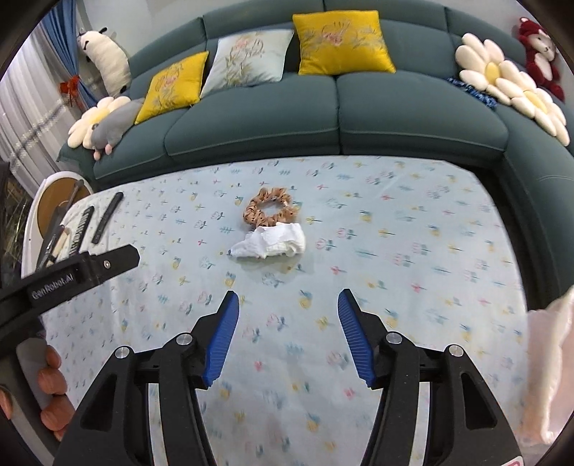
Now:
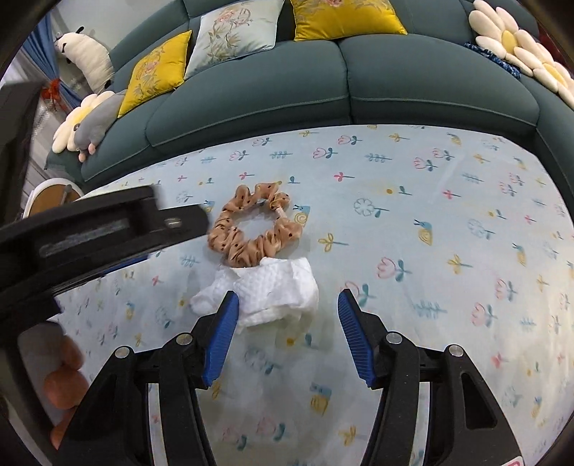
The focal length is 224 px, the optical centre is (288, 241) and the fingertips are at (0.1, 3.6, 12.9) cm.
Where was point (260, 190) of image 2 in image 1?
[275, 191]
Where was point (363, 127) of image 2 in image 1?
[349, 157]
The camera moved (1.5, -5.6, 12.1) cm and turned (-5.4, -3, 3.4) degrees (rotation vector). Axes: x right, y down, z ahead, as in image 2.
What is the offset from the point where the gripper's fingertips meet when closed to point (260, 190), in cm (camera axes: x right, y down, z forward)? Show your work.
Same point in image 1: (275, 191)
Lens distortion: small
Without the rotation = (275, 191) rotated by (5.4, 3, -3.4) degrees = (283, 169)
Parallax in x = 283 - 260 = 23 px
Pixels from centre = 283 - 288 = -5 px
Depth = (focal length * move right - pixels from centre * move ahead) / parallax = (224 * 1.5 - (-5) * 12.1) / 23 = (336 - (-60.5)) / 23 = 396.5 / 23 = 17.2 cm
Right of the camera = (x - centre x) * depth / focal length = (260 - 288) * 17.2 / 224 = -2.1 cm
Down from the camera = (y - centre y) * depth / focal length = (190 - 241) * 17.2 / 224 = -3.9 cm
From the fingertips = (right, down, depth) - fingertips = (-2.1, -3.9, 17.2) - (0.1, 3.6, 12.9) = (-2.2, -7.5, 4.3) cm
Would the fingertips close on that exact spot? no
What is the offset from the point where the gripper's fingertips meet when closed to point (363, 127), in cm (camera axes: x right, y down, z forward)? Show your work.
Same point in image 1: (349, 157)
Lens distortion: too large to triangulate
Depth by eye ~ 20.7 cm
Right of the camera ~ 8.1 cm
Down from the camera ~ -12.2 cm
From the fingertips = (right, down, depth) - fingertips = (8.1, -12.2, 20.7) - (0.1, 3.6, 12.9) = (8.0, -15.8, 7.8) cm
Would the fingertips close on that exact spot? no
